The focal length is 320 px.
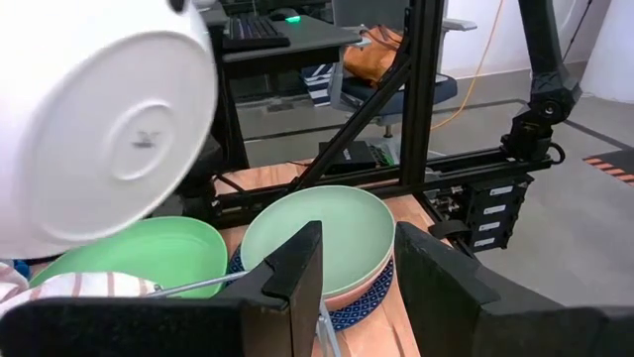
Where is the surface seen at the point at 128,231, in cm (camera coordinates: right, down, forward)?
(-28.2, 7.4, 46.8)

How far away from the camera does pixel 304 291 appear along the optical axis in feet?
0.238

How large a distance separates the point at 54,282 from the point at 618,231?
1.879m

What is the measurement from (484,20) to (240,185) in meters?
2.964

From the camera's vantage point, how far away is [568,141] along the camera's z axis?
206.2 cm

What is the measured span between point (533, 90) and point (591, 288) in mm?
1030

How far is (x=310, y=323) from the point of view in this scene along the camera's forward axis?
3.22 inches

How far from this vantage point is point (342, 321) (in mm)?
346

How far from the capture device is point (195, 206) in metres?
0.503

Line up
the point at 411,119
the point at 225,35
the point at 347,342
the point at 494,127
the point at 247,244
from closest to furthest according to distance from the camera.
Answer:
the point at 347,342
the point at 247,244
the point at 411,119
the point at 225,35
the point at 494,127

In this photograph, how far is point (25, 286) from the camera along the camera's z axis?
0.349 meters

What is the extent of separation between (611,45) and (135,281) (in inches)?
136.57

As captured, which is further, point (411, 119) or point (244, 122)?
point (244, 122)

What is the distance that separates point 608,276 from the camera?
3.895 feet

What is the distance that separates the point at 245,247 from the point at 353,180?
9.92 inches

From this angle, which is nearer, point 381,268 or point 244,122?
point 381,268

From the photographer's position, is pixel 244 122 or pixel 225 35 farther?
pixel 244 122

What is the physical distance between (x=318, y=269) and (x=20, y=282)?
1.373 ft

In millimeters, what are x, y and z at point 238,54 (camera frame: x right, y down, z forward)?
(-193, -300, 753)

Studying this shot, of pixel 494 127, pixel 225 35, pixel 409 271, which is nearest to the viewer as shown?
pixel 409 271

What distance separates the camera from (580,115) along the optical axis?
7.757ft

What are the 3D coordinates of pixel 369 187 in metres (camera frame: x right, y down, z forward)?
(0.086, 0.011, 0.554)

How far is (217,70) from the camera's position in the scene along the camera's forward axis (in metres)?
0.757
